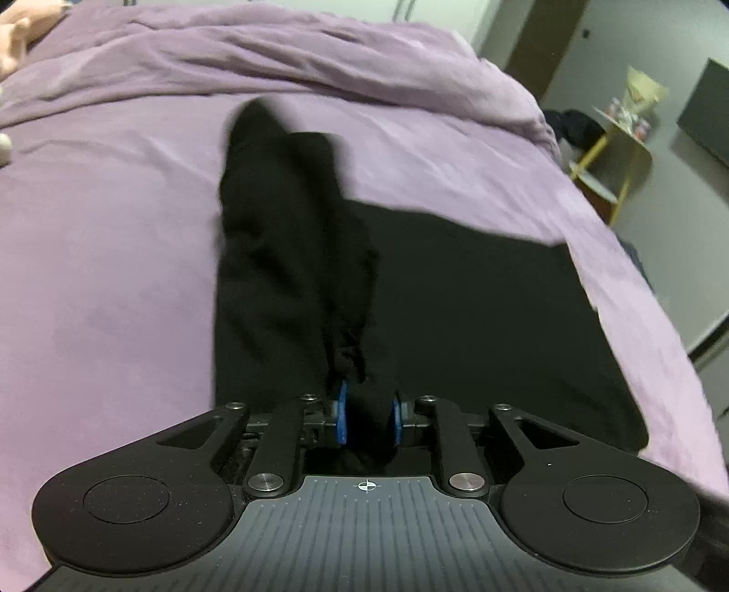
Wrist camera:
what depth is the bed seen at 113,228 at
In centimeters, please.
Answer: around 23.1 cm
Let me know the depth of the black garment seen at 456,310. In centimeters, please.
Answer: around 24.9 cm
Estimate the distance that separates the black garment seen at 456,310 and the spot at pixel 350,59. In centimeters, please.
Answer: around 58.5 cm
